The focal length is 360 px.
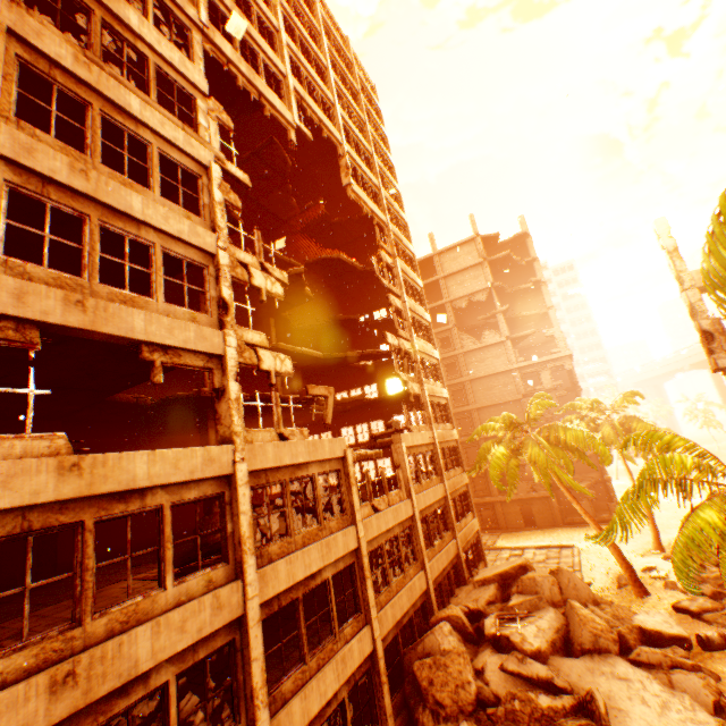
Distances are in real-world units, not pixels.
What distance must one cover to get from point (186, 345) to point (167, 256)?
350 centimetres

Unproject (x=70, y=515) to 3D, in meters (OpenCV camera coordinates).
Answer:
(-4.80, 2.51, 5.96)

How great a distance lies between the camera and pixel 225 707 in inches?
347

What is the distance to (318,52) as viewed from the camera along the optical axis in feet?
74.1

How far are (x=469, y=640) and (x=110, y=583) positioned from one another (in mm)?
12577

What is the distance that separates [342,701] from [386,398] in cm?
1566

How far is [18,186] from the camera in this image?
664 centimetres

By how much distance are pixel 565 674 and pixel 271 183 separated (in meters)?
24.8

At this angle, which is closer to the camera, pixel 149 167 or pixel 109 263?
pixel 149 167

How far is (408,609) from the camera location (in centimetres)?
1424

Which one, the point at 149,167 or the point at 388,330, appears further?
the point at 388,330

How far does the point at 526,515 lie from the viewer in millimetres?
39625

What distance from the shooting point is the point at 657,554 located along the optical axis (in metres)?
23.0

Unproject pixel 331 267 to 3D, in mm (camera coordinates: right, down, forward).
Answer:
(-2007, -6168, 23359)

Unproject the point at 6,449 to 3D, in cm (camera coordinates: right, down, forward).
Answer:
(-541, 132, 551)

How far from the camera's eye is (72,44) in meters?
8.30

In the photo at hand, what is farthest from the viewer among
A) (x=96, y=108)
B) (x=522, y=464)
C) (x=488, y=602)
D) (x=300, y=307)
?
(x=522, y=464)

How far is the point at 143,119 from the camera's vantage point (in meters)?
9.33

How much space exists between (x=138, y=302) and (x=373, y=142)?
27077mm

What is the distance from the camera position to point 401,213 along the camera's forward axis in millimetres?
29484

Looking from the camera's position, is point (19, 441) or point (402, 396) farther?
point (402, 396)

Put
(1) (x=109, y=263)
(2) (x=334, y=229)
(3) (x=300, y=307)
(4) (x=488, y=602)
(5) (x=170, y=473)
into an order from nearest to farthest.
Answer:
(5) (x=170, y=473), (1) (x=109, y=263), (4) (x=488, y=602), (2) (x=334, y=229), (3) (x=300, y=307)

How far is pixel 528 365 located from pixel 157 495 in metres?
36.5
